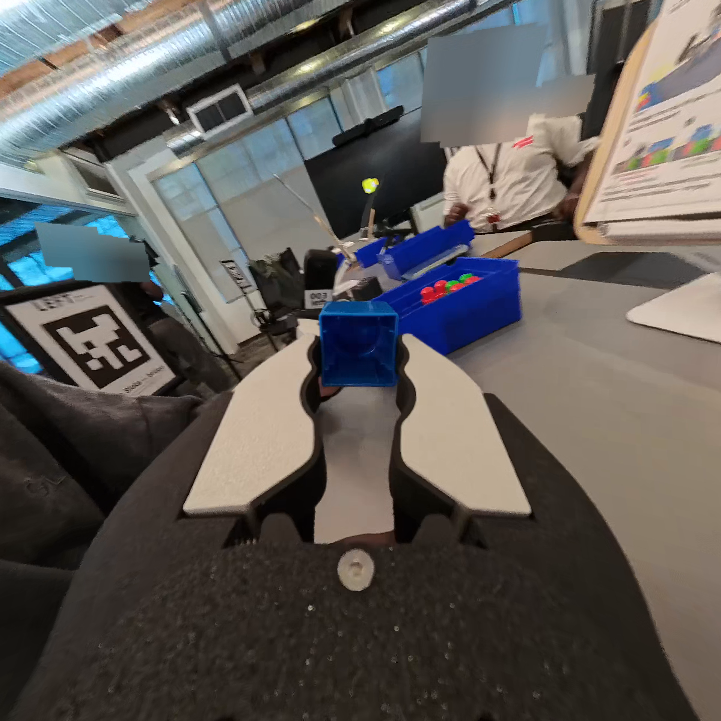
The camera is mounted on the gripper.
Can you tell how far pixel (282, 14) is from the camera? (in metres) Answer: Around 2.55m.
Pixel (314, 52) — depth? (in metres) Answer: Around 3.91m.
Check whether the distance from the camera to pixel (511, 211) is below 2.5m. Answer yes or no. Answer: Yes.
what is distance of pixel (53, 21) to the camera
(in metres) Answer: Around 1.92m.
